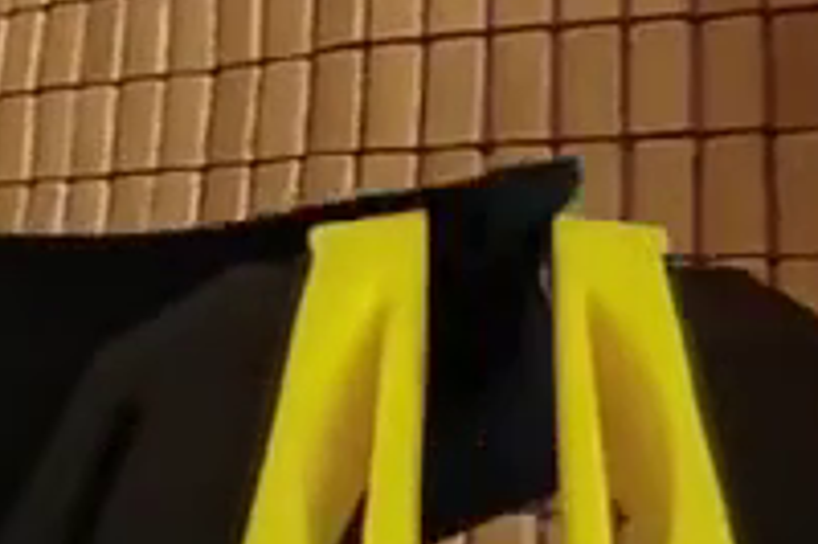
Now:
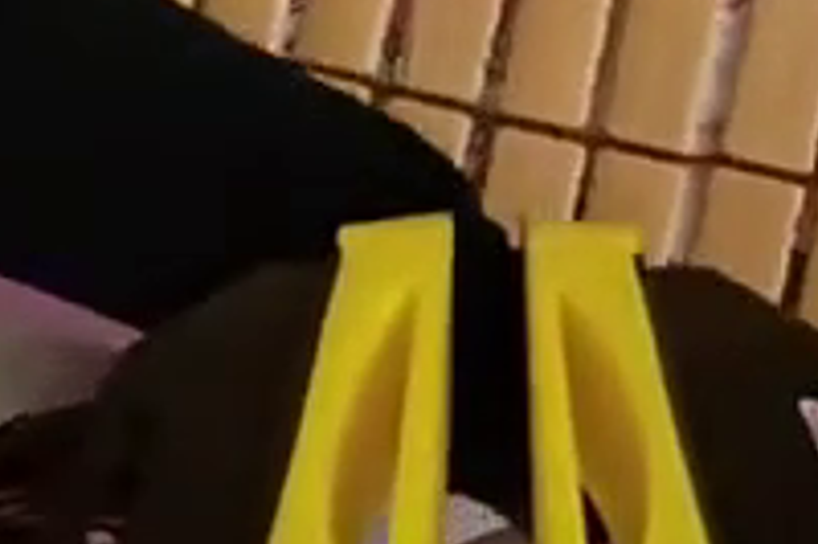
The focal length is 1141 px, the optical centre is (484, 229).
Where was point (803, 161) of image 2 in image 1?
out of view
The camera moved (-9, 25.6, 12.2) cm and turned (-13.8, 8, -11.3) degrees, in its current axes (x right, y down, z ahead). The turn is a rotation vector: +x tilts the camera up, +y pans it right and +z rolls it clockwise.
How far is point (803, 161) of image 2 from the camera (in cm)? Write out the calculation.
In image 1: out of view, so can't triangulate
Depth ≈ 22.8 cm
